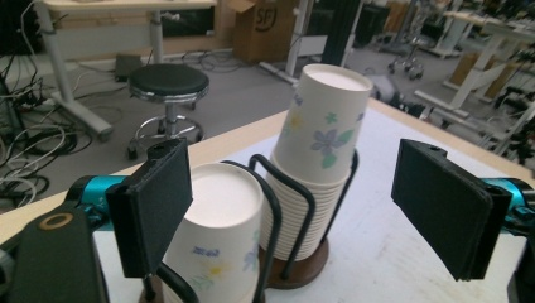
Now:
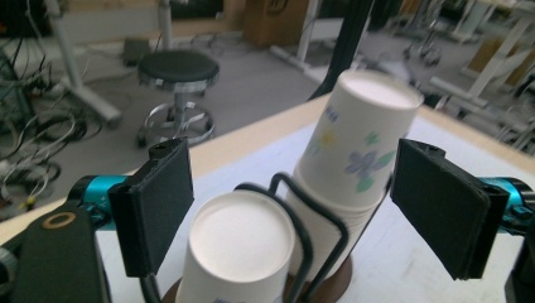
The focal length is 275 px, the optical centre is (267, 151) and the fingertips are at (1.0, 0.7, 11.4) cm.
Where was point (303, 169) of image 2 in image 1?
[277, 152]
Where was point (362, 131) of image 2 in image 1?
[323, 112]
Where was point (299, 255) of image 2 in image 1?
[270, 226]
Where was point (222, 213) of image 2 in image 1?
[201, 181]
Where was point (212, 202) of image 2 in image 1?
[194, 171]
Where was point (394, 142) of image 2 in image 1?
[351, 121]
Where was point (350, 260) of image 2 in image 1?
[326, 244]
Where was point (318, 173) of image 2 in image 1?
[289, 153]
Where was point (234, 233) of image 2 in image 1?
[211, 194]
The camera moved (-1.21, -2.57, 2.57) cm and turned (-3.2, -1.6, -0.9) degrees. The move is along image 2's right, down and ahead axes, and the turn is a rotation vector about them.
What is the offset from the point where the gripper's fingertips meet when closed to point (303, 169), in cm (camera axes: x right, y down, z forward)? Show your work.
Same point in image 1: (277, 152)
Lens distortion: small
Without the rotation = (277, 152) rotated by (3.2, 1.6, 0.9) degrees = (285, 137)
Disparity in y = 137 − 169 = -32 px
Pixels from centre = 137 − 151 = -14 px
Depth = (focal length × move down − pixels from centre × move ahead) ÷ disparity = (275 × (-2.57) − (-14) × 2.57) ÷ (-32) = (-706.75 − (-35.98)) ÷ (-32) = -670.77 ÷ (-32) = 21.0 cm
Right of the camera = (x − centre x) × depth ÷ focal length = (303 − 267) × 21.0 ÷ 275 = 2.7 cm
Down from the camera = (y − centre y) × depth ÷ focal length = (169 − 151) × 21.0 ÷ 275 = 1.4 cm
Offset = (right, down, depth) − fingertips = (2.7, 1.4, 21.0) − (1.0, 0.7, 11.4) = (1.7, 0.7, 9.6) cm
Between the fingers? no
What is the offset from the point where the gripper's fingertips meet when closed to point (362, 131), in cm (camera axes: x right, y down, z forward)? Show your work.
Same point in image 1: (323, 112)
Lens distortion: small
Without the rotation = (323, 112) rotated by (3.2, 1.6, 0.9) degrees = (332, 97)
Disparity in y = 97 − 131 = -34 px
Pixels from centre = 97 − 151 = -54 px
Depth = (focal length × move down − pixels from centre × move ahead) ÷ disparity = (275 × (-2.57) − (-54) × 2.57) ÷ (-34) = (-706.75 − (-138.78)) ÷ (-34) = -567.97 ÷ (-34) = 16.7 cm
Right of the camera = (x − centre x) × depth ÷ focal length = (362 − 267) × 16.7 ÷ 275 = 5.8 cm
Down from the camera = (y − centre y) × depth ÷ focal length = (131 − 151) × 16.7 ÷ 275 = -1.2 cm
Offset = (right, down, depth) − fingertips = (5.8, -1.2, 16.7) − (1.0, 0.7, 11.4) = (4.8, -1.9, 5.3) cm
Between the fingers? no
